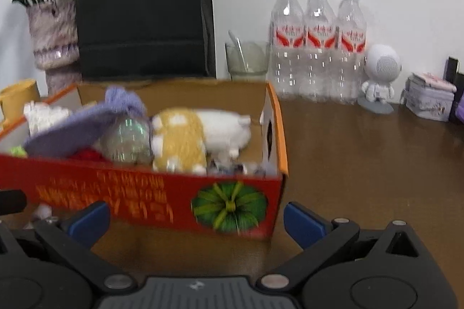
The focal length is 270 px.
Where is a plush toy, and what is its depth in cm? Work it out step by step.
Location: (178, 146)
Endpoints: (151, 141), (203, 141)
Span in pixels = 203 − 151 = 52 px
True span ≈ 5.5 cm
Depth = focal length × true span ÷ span in pixels = 270 × 5.5 ÷ 52 = 28.6 cm
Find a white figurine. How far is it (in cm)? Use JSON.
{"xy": [383, 67], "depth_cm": 40.2}
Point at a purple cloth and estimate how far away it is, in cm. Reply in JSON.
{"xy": [82, 128], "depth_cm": 25.5}
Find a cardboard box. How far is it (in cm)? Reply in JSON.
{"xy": [140, 194], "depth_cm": 21.0}
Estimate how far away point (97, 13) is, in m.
0.43
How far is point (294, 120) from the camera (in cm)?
42.3
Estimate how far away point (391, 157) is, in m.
0.30
